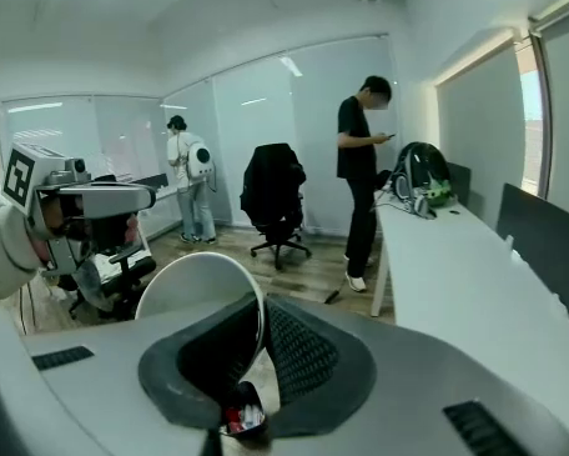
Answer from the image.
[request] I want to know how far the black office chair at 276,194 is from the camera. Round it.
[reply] Around 1.5 metres
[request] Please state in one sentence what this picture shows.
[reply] The picture shows a gripper's view of an office-like room, with a white round container at its dark fingers and two people standing in the background.
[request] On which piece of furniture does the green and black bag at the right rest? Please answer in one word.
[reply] Desk
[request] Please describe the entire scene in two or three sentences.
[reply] The photograph shows a bright room with pale walls and a wood-patterned floor, in which two people are standing, one of them looking at a handheld device. A black office chair stands between them, and a green and black bag rests on a long white desk at the right. In the foreground, dark gripper fingers are positioned at a white, round, open-topped object.
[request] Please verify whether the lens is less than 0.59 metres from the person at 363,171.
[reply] No
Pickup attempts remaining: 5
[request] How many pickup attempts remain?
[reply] There are 5 pickup attempts remaining.
